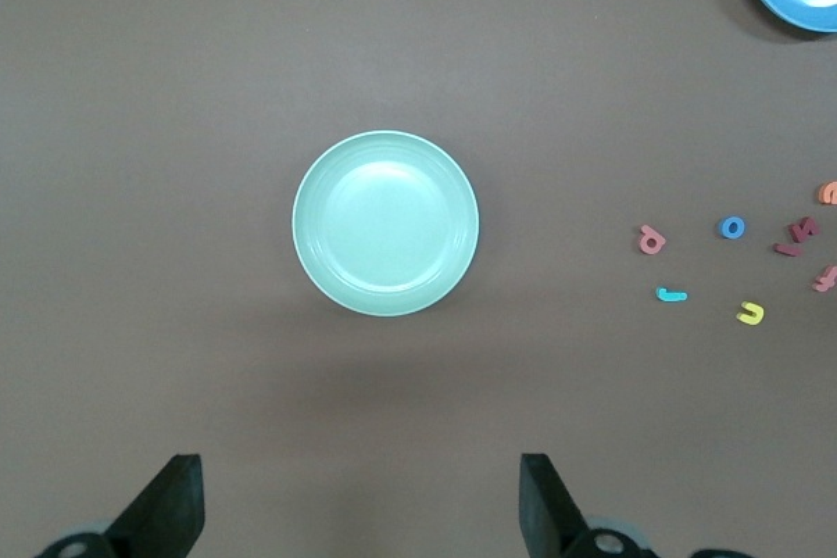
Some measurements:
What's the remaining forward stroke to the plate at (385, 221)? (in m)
0.432
